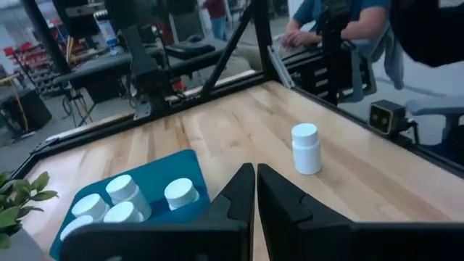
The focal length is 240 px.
- To put the plant dead centre, is aiming the camera a bit more to the right the correct fix?
- No
- To bring the plant horizontally closer to the bottle located at 305,137, is moving it rightward in the image the wrong way?
- No
